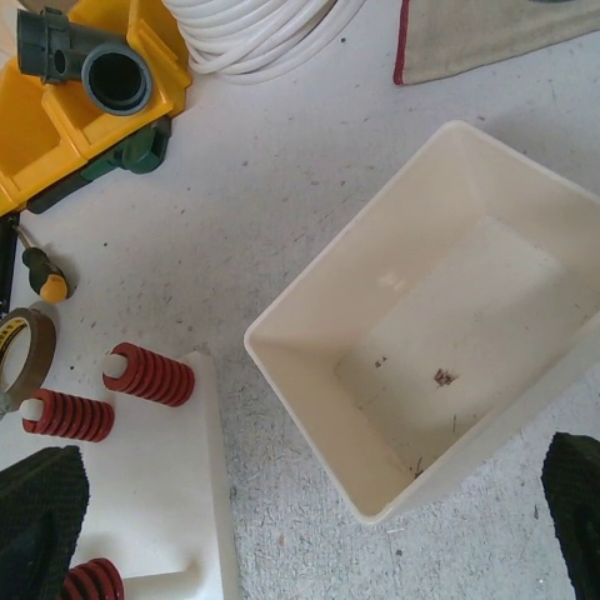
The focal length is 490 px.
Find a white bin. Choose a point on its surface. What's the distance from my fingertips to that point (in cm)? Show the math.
Where the fingertips would meet: pixel (304, 465), depth ≈ 9.6 cm
White bin: pixel (485, 278), depth ≈ 25.7 cm
Ahead = object depth - fingertip depth = 25.7 - 9.6 = 16.1 cm
Right of the fingertips ≈ 9.7 cm
Down from the fingertips ≈ -4.4 cm
Total distance = sqrt(ahead^2 + right^2 + down^2) = sqrt(16.1^2 + 9.7^2 + (-4.4)^2) = 19.3 cm
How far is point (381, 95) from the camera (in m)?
0.34
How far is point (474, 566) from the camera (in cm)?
21.3
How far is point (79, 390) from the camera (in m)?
0.41
